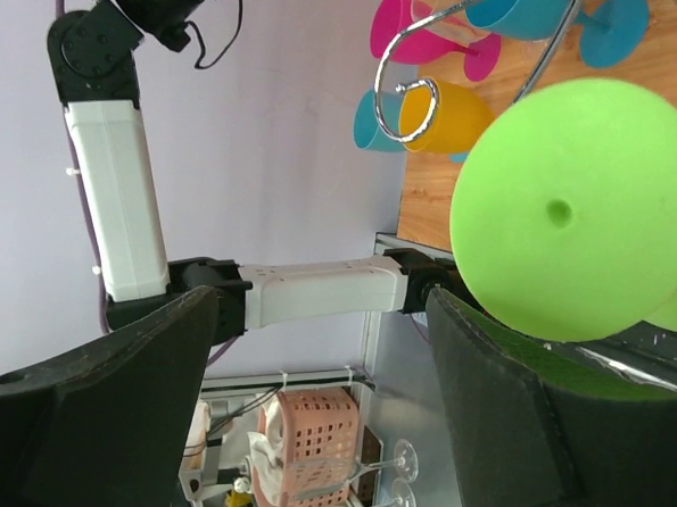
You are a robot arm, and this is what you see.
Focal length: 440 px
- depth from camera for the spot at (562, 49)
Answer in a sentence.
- The spot at (562, 49) has a depth from the camera of 20.3 inches.
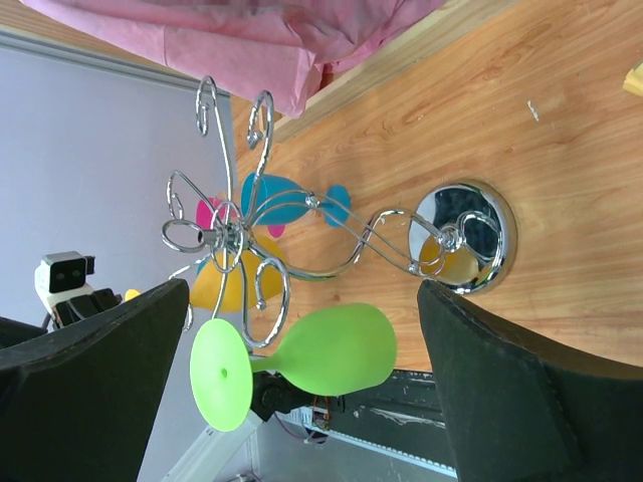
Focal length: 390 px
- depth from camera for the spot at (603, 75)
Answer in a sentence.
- The spot at (603, 75) has a depth from the camera of 14.8 inches.
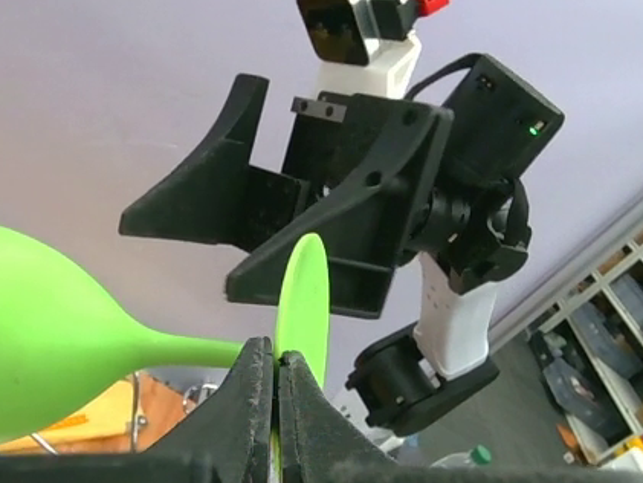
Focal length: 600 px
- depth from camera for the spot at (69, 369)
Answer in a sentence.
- The spot at (69, 369) has a depth from the camera of 6.5 inches.
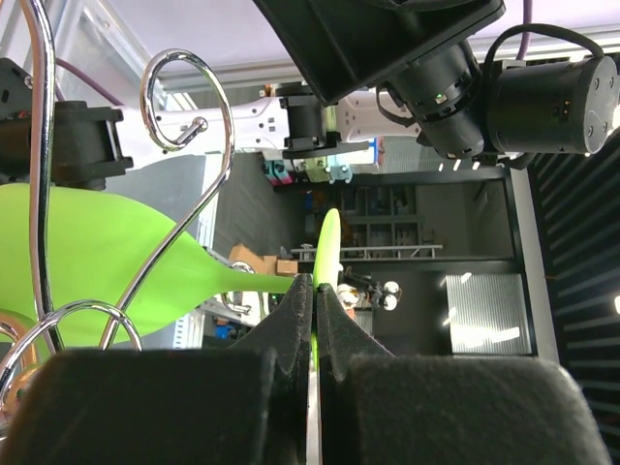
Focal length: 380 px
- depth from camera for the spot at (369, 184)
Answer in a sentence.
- The spot at (369, 184) has a depth from the camera of 168.1 inches.
